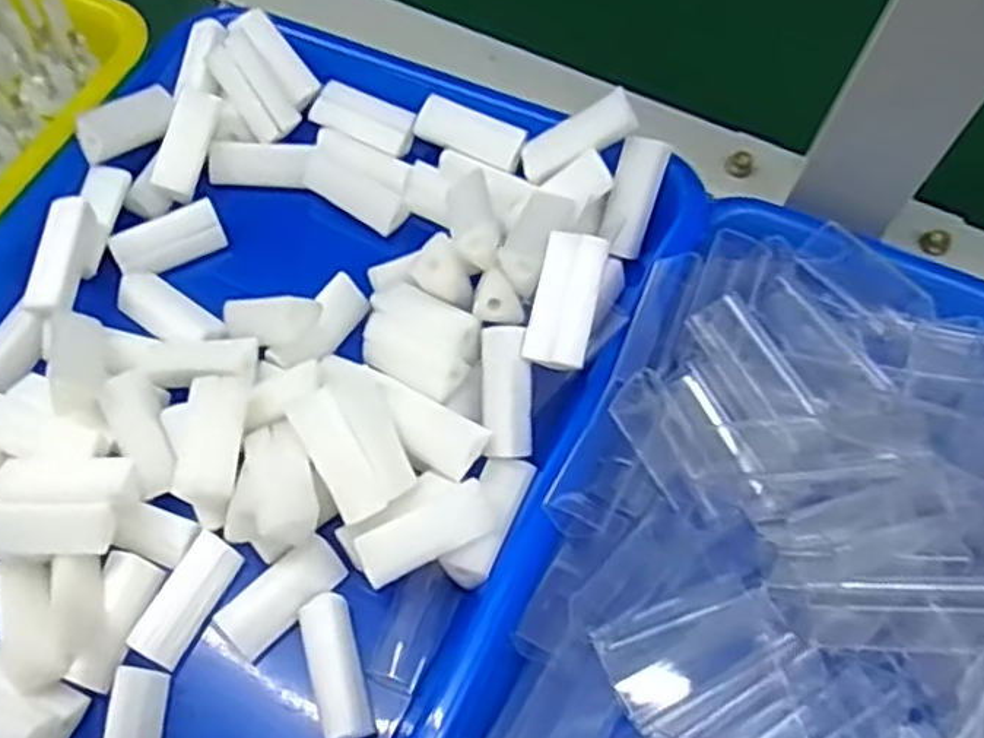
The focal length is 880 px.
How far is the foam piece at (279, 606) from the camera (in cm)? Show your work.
Edges: (228, 644), (335, 550)
Real span ≈ 4.9 cm
Span in the image = √((335 - 228)² + (644 - 550)²) = 142 px
Distance from the camera = focal length × real span / span in the image = 880 × 4.9 / 142 = 30.4 cm
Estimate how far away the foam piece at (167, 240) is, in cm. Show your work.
Edges: (116, 262), (220, 221)
Real span ≈ 4.7 cm
Span in the image = √((220 - 116)² + (262 - 221)²) = 112 px
Distance from the camera = focal length × real span / span in the image = 880 × 4.7 / 112 = 36.9 cm
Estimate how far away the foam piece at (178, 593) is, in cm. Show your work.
Edges: (223, 540), (145, 658)
Real span ≈ 4.9 cm
Span in the image = √((223 - 145)² + (658 - 540)²) = 141 px
Distance from the camera = focal length × real span / span in the image = 880 × 4.9 / 141 = 30.6 cm
